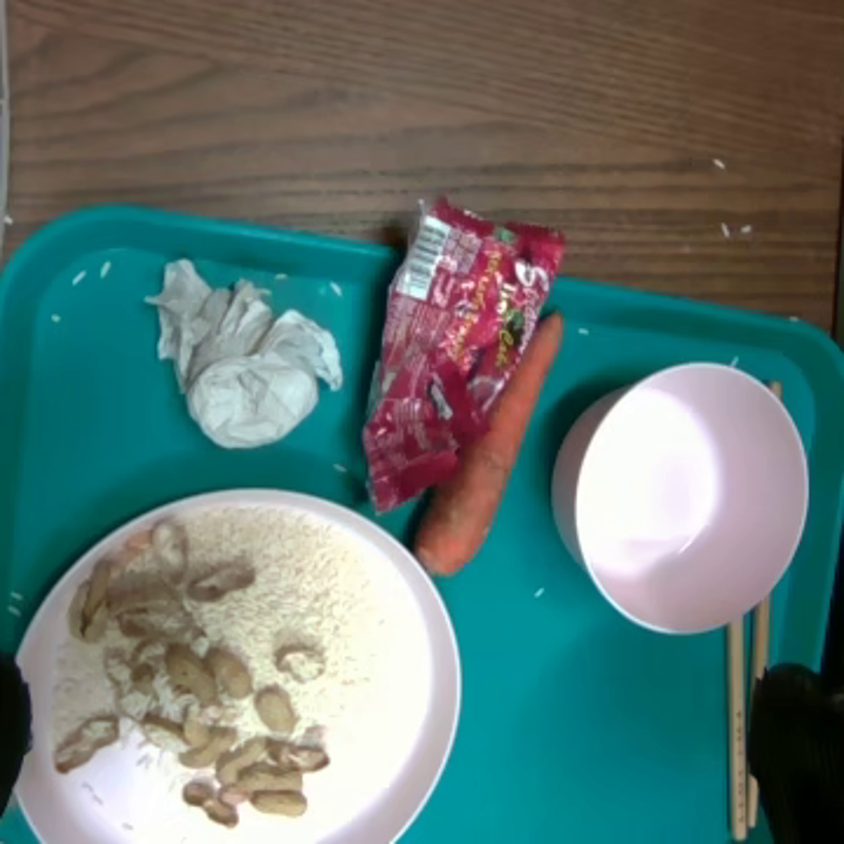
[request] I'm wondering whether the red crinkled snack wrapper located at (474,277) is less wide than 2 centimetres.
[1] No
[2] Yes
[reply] 1
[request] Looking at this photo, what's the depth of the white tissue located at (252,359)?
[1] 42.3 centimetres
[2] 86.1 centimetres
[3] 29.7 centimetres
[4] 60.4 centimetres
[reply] 3
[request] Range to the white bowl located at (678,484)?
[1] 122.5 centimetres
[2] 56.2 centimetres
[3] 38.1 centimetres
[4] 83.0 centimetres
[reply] 3
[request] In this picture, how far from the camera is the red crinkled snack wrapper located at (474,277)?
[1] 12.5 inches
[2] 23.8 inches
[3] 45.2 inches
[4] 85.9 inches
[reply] 1
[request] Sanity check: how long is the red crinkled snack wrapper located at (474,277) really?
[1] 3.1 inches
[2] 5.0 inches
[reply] 2
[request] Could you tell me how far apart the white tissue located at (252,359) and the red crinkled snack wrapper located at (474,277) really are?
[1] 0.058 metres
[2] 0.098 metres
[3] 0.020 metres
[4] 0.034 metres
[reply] 2
